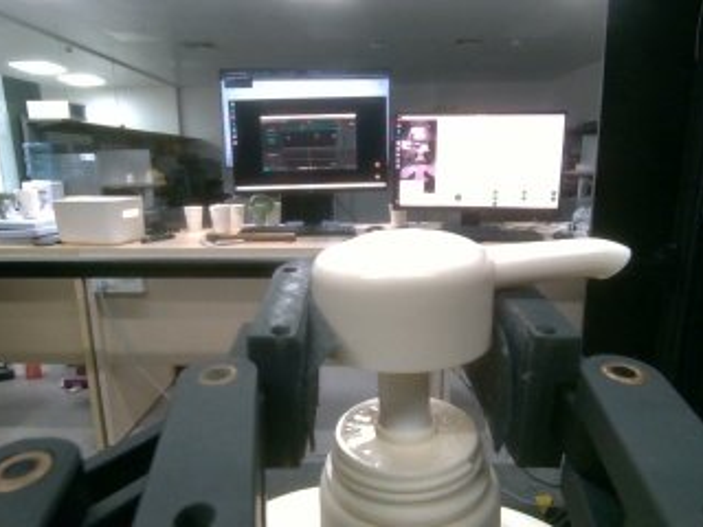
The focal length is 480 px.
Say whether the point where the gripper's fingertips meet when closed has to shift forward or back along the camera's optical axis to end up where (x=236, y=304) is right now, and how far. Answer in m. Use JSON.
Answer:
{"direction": "forward", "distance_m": 1.465}

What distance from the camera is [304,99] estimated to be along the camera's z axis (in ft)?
5.860

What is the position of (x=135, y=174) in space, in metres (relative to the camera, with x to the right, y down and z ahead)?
(-2.162, -0.891, 4.758)

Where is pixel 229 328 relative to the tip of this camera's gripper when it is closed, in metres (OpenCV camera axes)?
(-0.415, 0.210, 1.484)

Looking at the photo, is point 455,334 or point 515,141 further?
point 515,141

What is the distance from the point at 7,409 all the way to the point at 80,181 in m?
3.296

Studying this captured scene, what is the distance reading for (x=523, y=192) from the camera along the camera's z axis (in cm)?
175.0

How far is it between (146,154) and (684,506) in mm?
5254

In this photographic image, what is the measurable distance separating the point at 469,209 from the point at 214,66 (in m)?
3.282

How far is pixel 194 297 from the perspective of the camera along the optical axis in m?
1.573

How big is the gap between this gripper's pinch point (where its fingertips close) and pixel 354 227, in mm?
1754

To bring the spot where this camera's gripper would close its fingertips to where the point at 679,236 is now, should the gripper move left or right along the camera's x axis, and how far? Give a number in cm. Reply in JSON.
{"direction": "right", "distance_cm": 70.6}

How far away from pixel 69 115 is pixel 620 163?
16.063 feet

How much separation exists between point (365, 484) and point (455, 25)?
14.072ft

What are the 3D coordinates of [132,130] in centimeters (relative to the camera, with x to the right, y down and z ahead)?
(-214.1, -130.4, 466.1)

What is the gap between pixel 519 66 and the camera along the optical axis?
3.891m

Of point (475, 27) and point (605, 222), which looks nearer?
point (605, 222)

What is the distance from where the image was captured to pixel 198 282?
61.46 inches

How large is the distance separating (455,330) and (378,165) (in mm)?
1818

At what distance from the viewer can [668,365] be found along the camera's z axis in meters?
1.081

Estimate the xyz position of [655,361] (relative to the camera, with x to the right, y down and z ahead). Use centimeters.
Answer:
(72.4, 23.2, 112.8)

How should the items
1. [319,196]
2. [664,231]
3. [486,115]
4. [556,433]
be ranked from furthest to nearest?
[319,196]
[486,115]
[664,231]
[556,433]

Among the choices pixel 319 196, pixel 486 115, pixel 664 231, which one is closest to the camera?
pixel 664 231

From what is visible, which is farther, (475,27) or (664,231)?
(475,27)

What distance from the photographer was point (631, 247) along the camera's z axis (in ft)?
3.551

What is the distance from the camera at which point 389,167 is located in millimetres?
1817

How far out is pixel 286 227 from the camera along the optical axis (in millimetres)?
1859
